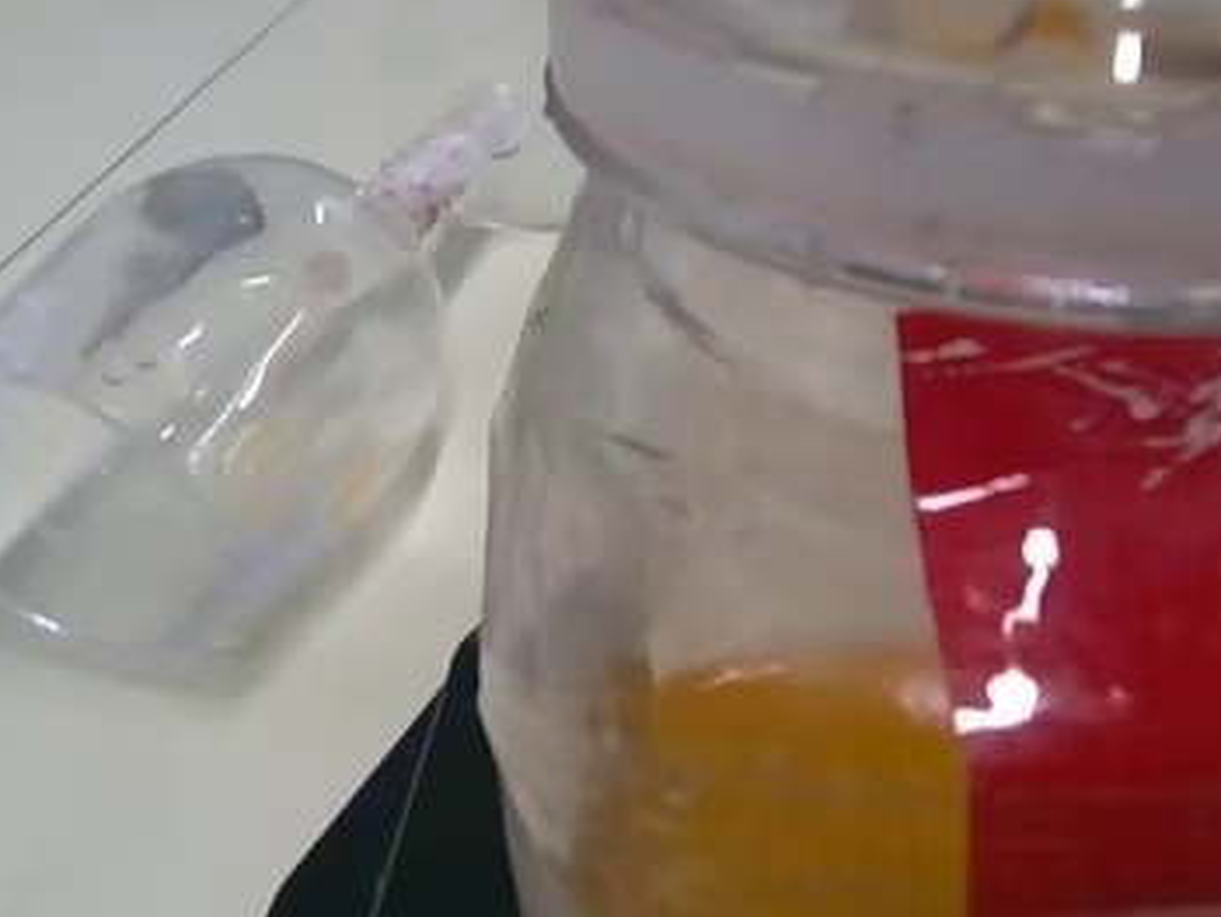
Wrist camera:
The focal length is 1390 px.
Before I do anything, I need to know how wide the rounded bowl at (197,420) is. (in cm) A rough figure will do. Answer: The rounded bowl at (197,420): about 8 centimetres.
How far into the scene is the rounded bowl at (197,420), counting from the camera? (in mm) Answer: It's 246 millimetres away.
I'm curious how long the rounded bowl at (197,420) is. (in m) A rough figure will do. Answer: I'd guess 0.14 metres.
